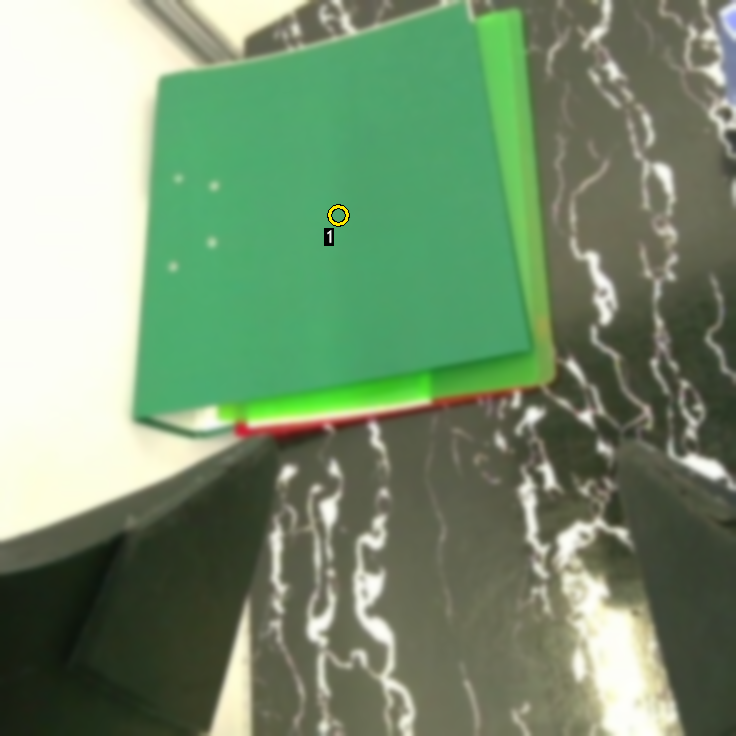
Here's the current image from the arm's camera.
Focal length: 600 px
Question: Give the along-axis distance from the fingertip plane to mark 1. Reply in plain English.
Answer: Around 29.4 cm to go.

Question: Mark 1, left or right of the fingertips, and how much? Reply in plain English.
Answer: From here, 8.6 cm to the left.

